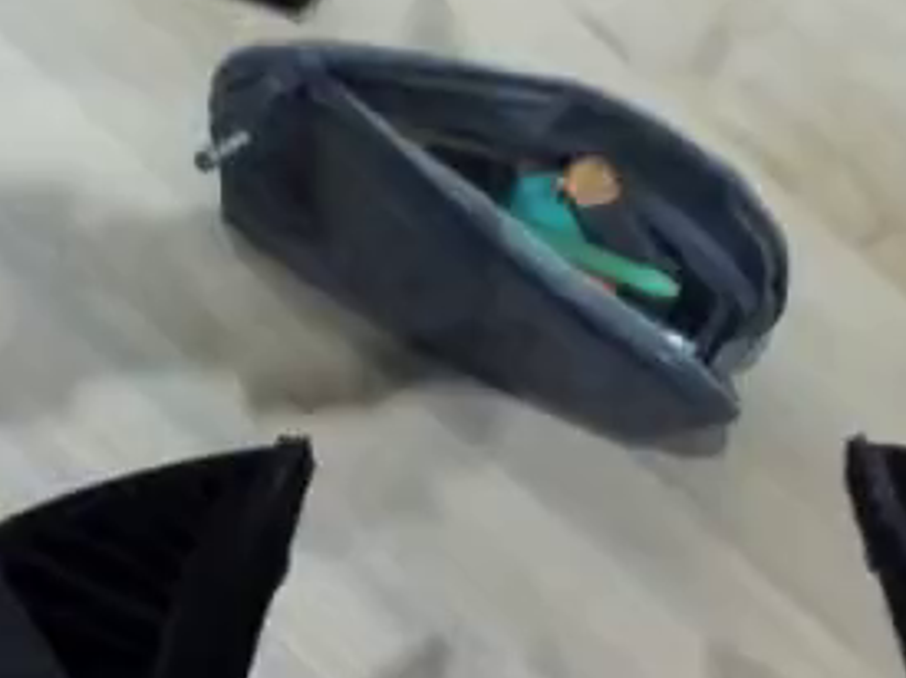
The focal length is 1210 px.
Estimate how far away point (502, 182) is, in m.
0.489
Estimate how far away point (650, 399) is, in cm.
46.9
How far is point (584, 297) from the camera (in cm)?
43.0
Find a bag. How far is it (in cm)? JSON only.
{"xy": [393, 149], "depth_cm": 42.2}
